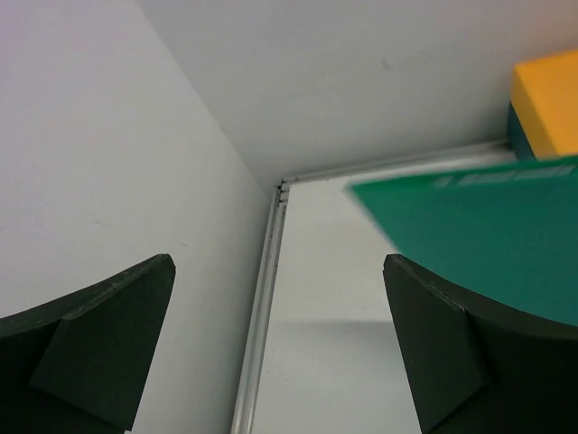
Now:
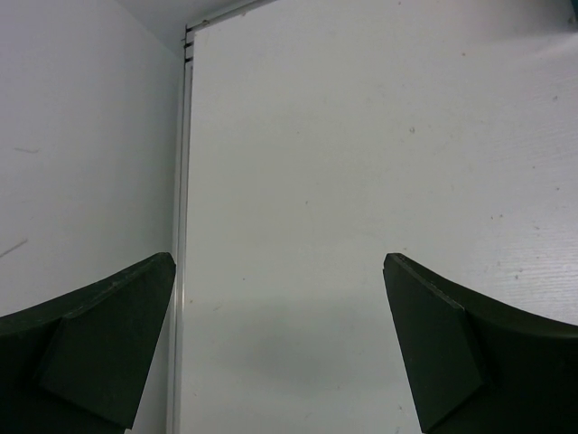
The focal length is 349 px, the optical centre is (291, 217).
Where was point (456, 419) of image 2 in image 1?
on the gripper
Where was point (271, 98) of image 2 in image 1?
[344, 235]
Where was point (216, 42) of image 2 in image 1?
[305, 194]
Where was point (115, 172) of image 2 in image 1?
[222, 271]
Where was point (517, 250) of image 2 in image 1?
hidden
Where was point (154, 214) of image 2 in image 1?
[239, 307]
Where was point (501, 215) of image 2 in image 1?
hidden
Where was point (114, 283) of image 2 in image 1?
on the gripper
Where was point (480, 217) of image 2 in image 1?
hidden
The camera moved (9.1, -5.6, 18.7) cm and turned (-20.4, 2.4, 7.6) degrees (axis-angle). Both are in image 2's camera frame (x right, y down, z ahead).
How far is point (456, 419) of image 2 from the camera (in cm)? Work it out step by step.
In image 1: it moves with the camera, so can't triangulate
Depth: about 8.4 cm
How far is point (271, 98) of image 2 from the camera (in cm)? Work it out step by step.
In image 1: (344, 235)
Lens distortion: small
With the camera's turn undone = (344, 235) rotated by (20.4, -2.4, -7.6) degrees = (325, 101)
Parallax in x = 325 - 271 = 54 px
Pixels from centre = 325 - 291 = 34 px
Depth = (focal length * move right - pixels from centre * move ahead) / parallax = (349 * 9.1 - 34 * 18.7) / 54 = (3175.9 - 635.8) / 54 = 2540.1 / 54 = 47.0 cm
